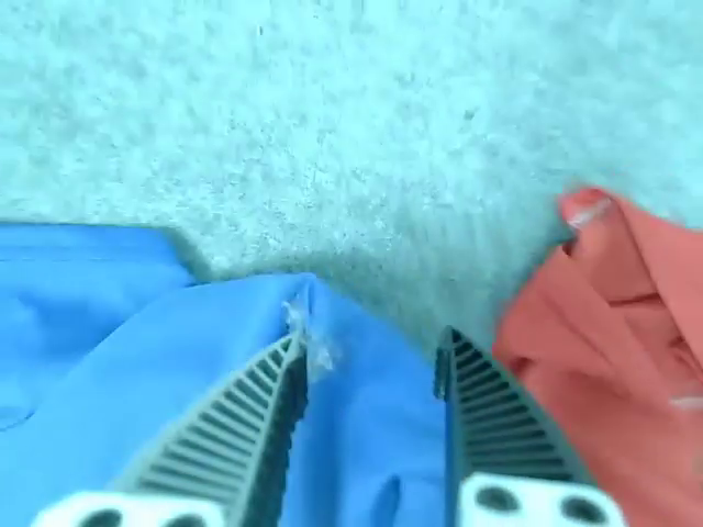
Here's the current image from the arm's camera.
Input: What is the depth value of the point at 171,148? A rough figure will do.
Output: 24 cm
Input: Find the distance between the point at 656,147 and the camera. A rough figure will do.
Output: 24 cm
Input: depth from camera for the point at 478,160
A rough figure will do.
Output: 24 cm
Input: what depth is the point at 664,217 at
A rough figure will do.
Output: 24 cm
